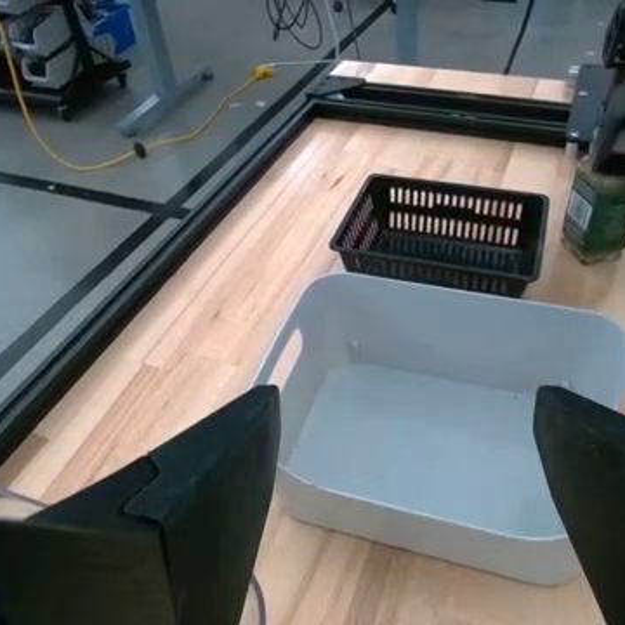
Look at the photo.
Could you check whether the gripper is right or left of the grey bin near (419, 363) in this image? Answer in JSON. Answer: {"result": "left"}
Would the fingertips end up beyond the grey bin near (419, 363) if the gripper moved forward exactly 140 mm? Answer in JSON. Answer: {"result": false}
